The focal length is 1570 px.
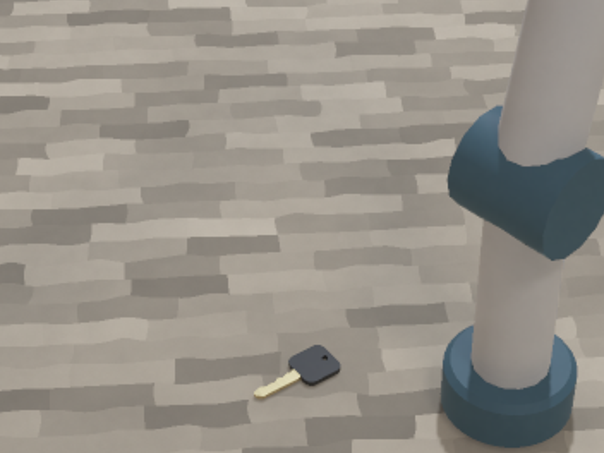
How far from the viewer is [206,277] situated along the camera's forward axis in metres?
1.01

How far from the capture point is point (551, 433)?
0.89m

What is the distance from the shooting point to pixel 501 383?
2.882 ft

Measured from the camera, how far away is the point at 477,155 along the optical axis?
31.43 inches

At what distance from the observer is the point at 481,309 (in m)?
0.86
